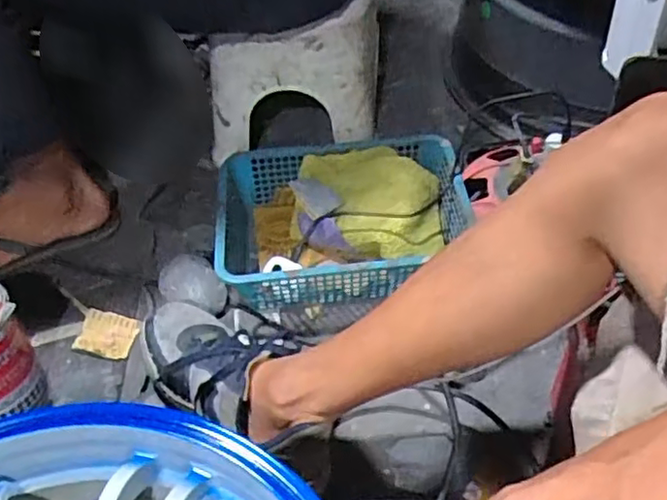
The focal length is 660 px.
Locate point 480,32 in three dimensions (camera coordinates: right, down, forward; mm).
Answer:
(205, -304, 922)

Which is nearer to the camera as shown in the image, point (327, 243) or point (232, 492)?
point (232, 492)

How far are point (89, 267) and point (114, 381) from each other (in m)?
0.170

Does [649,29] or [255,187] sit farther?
[255,187]

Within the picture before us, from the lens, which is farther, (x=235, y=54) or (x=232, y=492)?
(x=235, y=54)

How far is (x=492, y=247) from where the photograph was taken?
502mm

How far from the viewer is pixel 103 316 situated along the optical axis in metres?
0.774

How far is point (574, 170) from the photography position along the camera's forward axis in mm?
471

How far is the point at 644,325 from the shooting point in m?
0.509

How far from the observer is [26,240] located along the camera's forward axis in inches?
32.29

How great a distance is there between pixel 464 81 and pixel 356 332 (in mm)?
555

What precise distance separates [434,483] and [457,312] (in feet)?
0.744

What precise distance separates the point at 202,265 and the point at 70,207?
19.3 centimetres

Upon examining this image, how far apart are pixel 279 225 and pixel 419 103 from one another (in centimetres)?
34.3

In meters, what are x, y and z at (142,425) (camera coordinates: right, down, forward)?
(-0.142, 0.130, 0.489)

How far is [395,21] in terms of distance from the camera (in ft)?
3.548

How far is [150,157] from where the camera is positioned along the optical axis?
0.921 meters

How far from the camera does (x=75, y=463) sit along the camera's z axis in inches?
19.64

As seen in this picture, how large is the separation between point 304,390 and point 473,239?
0.198 meters

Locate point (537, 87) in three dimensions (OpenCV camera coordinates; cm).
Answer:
(28.3, -22.5, 91.7)

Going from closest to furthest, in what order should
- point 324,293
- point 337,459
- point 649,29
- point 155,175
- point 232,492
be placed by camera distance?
point 232,492 < point 649,29 < point 337,459 < point 324,293 < point 155,175

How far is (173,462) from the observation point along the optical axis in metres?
0.494

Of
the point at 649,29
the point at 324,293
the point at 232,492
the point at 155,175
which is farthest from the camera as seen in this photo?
the point at 155,175
